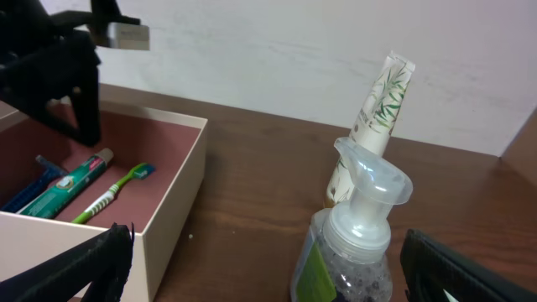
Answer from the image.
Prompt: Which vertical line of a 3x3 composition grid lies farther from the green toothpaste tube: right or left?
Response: right

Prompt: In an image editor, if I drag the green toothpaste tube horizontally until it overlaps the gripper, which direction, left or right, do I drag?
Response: right

